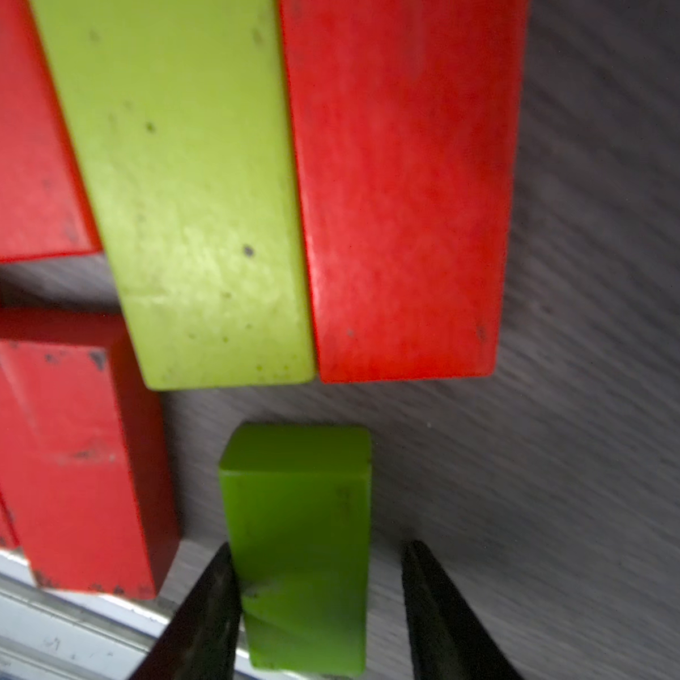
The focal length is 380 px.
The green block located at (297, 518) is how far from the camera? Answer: 7.6cm.
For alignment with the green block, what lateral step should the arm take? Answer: Left: 0.7cm.
